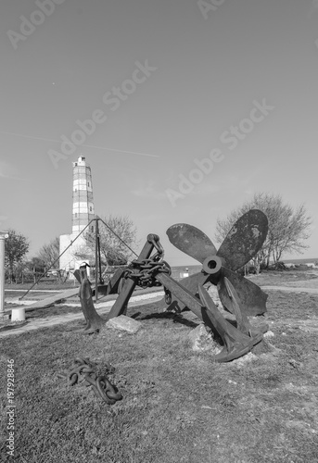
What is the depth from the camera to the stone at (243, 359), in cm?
466.0
